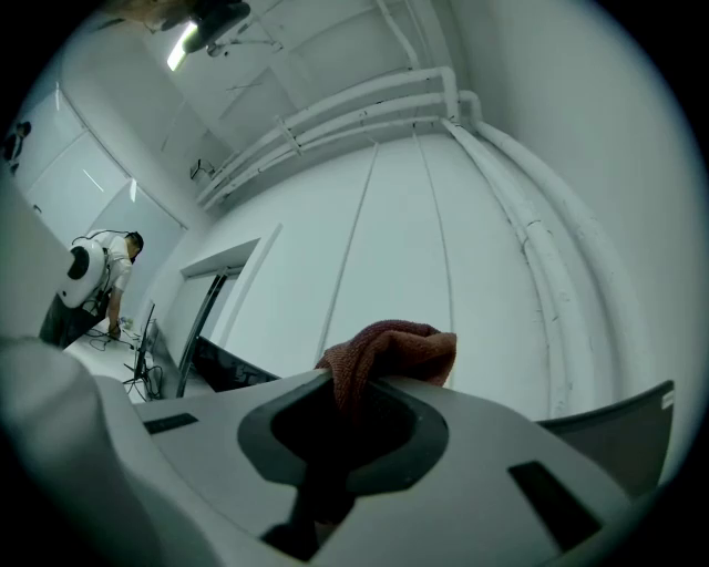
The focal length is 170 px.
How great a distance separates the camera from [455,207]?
0.477 m

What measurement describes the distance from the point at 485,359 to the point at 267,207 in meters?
1.544

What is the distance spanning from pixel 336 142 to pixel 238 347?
5.498 ft

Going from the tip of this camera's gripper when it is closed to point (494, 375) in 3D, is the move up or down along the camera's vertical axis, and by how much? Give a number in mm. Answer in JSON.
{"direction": "down", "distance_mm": 116}

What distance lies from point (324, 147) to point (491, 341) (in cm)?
181.5

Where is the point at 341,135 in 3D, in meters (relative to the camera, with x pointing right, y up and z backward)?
(-0.076, 1.197, -1.062)

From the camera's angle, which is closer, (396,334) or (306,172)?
(396,334)

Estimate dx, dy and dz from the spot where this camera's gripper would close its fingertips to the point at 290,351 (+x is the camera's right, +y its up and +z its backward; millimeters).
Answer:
(-163, -129, -332)

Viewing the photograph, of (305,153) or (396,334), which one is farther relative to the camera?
(305,153)

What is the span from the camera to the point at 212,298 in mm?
1164

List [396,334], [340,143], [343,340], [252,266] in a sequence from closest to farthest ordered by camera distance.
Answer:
[396,334], [343,340], [252,266], [340,143]

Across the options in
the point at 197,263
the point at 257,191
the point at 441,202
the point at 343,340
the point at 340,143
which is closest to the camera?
the point at 343,340

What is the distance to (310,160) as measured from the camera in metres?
1.427

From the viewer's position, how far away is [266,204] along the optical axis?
127.6cm

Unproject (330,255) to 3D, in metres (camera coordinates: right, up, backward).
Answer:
(-0.072, 0.110, -0.578)

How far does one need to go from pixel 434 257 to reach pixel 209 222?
313.4 cm

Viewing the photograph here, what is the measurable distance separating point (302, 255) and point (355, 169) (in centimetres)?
69.8

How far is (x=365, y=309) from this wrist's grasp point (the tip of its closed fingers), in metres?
0.318

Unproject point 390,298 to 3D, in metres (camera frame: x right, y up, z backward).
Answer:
(0.097, -0.029, -0.411)

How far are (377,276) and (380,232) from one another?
0.589 feet

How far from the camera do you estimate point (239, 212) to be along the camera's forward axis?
1.618m

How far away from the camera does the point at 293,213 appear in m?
0.909

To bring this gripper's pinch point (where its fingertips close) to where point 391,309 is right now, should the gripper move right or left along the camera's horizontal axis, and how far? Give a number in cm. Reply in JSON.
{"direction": "right", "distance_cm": 10.4}

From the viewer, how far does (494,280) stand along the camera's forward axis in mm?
324

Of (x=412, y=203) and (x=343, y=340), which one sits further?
(x=412, y=203)

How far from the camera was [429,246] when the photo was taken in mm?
443

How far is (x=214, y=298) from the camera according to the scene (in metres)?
1.172
